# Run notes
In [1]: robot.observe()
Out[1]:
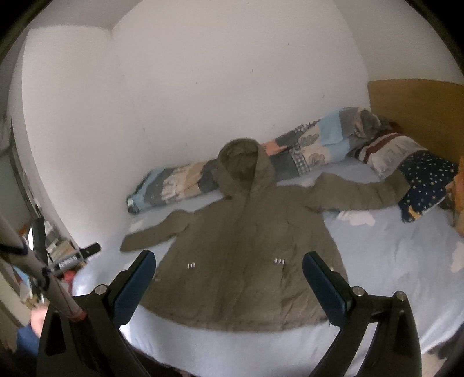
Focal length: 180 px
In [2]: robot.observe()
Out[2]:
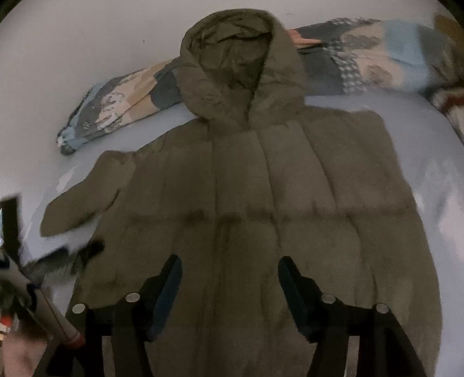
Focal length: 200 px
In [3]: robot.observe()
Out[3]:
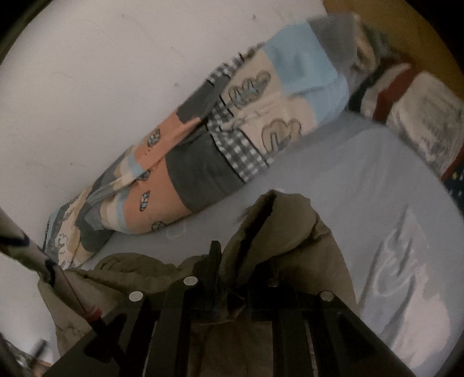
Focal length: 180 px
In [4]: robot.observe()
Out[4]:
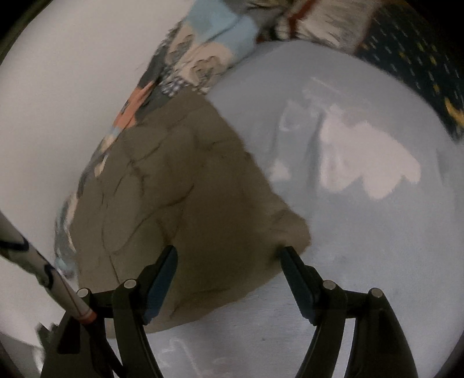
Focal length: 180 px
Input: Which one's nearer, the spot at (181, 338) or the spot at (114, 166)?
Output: The spot at (181, 338) is closer to the camera.
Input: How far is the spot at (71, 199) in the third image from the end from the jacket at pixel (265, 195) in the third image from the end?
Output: 0.521 metres or so.
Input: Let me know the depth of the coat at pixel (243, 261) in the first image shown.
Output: It's about 0.470 metres away.
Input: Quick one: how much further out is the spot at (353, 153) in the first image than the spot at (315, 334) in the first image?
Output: The gap is 0.502 metres.
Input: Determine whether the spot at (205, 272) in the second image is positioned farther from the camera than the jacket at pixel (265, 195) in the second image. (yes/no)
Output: no
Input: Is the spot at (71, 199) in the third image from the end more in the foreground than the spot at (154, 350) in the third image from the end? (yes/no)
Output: no
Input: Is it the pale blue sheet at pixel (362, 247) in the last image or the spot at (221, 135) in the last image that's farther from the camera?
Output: The spot at (221, 135) in the last image sits farther back.
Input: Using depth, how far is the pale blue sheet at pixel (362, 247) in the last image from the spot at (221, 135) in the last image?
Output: About 0.180 metres, straight-line.
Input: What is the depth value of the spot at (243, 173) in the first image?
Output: It's roughly 0.895 metres from the lens.
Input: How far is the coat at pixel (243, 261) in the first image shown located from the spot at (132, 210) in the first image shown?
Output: Looks like 1.081 metres.
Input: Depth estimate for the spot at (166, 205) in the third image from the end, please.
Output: About 0.251 metres.
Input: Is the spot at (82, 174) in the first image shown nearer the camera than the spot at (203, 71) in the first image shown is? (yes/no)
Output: yes
